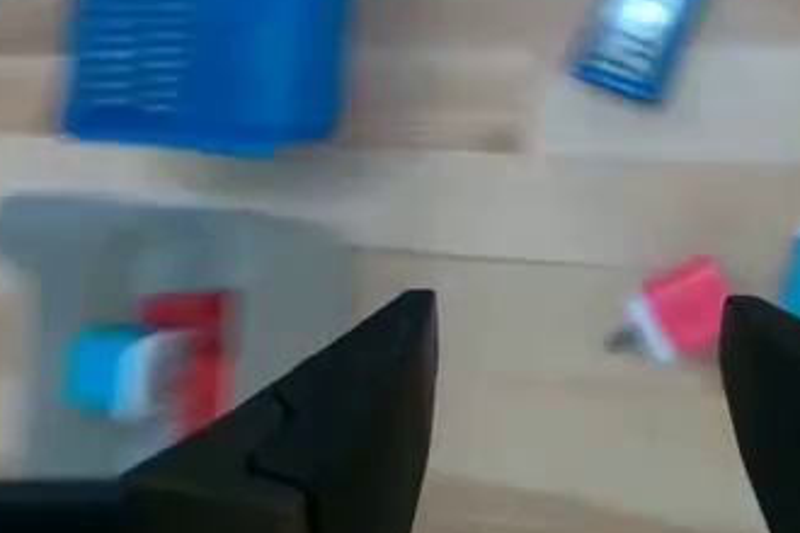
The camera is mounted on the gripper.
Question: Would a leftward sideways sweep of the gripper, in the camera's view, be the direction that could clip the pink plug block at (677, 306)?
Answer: No

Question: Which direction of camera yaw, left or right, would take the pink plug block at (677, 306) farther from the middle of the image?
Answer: Left

